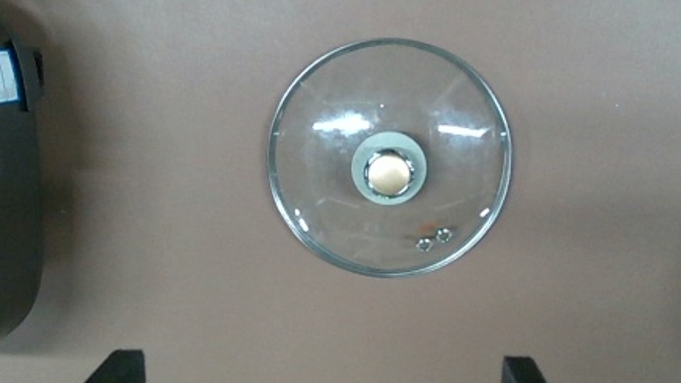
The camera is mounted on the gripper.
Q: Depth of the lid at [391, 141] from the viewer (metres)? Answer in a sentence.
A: The z-distance from the camera to the lid at [391, 141] is 0.560 metres.
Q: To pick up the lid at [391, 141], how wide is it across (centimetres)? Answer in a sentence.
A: The breadth of the lid at [391, 141] is about 24.0 centimetres.
